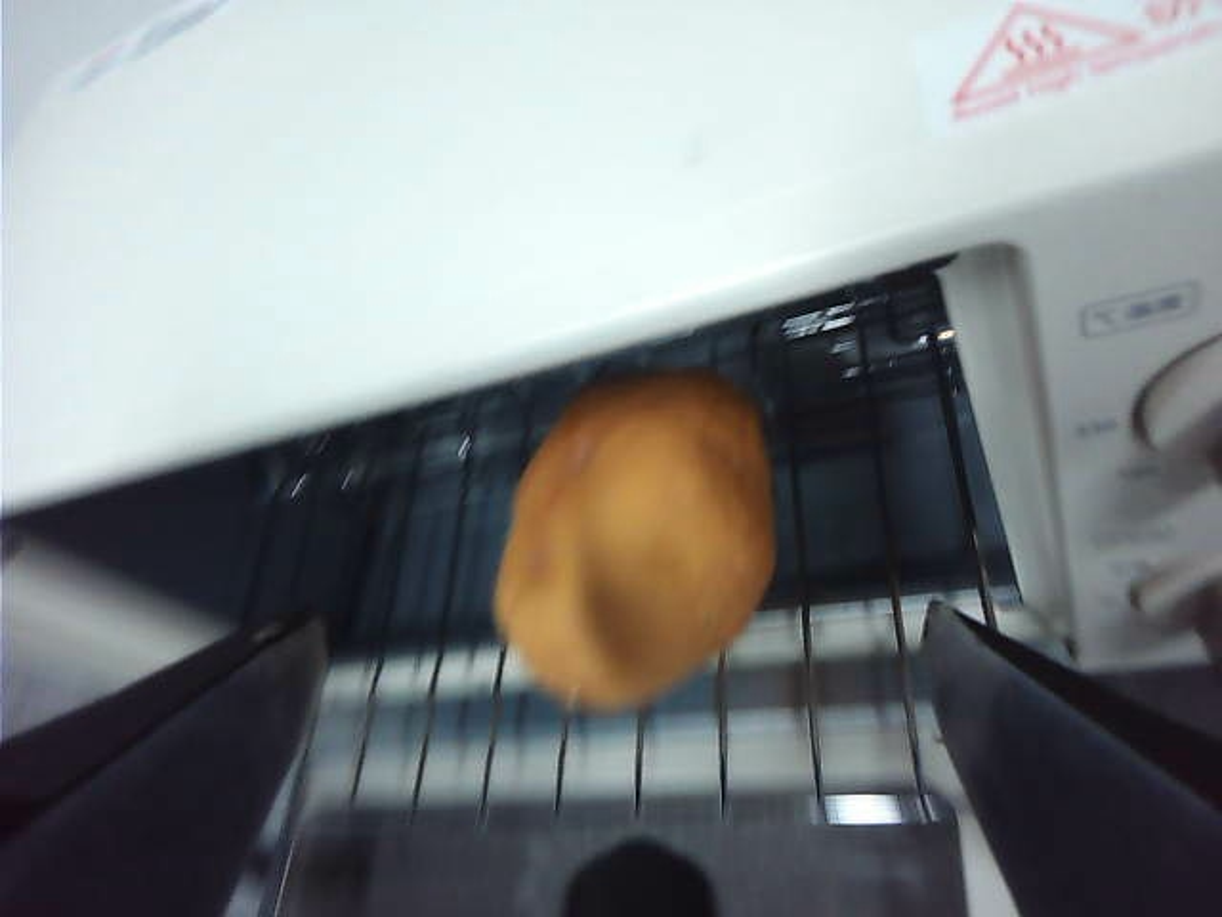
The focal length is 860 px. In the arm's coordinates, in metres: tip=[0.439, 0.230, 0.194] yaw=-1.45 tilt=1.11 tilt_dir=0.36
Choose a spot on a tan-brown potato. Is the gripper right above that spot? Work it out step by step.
Tan-brown potato: at (638, 558)
Spot straight below the gripper: (867, 882)
Offset right in the picture ≈ -0.013 m
Offset up in the picture ≈ 0.036 m
Picture right, in the arm's axes = (cos(yaw), sin(yaw)) = (cos(-1.45), sin(-1.45)) = (0.121, -0.993)
Picture up, in the arm's axes = (-sin(yaw), cos(yaw)) = (0.993, 0.121)
Move = offset right * picture right + offset up * picture up = -0.013 * (0.121, -0.993) + 0.036 * (0.993, 0.121) = (0.034, 0.017) m
New position = tip + move = (0.439, 0.230) + (0.034, 0.017) = (0.473, 0.247) m
Length of the move = sqrt(0.034^2 + 0.017^2) = 0.038 m
Lined up (within 0.02 m)? 0.038 >= 0.02, so no
